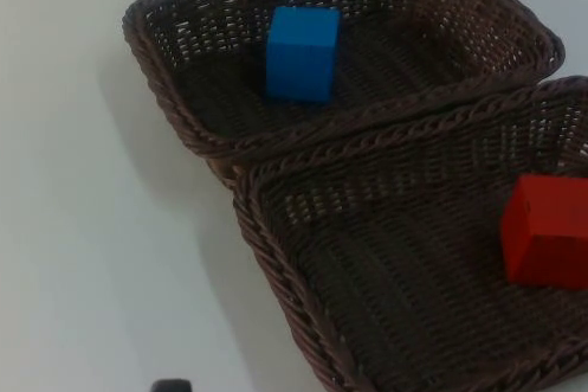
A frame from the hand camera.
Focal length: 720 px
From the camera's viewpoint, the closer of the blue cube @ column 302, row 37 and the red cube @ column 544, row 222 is the red cube.
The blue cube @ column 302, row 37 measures 0.051 metres across.
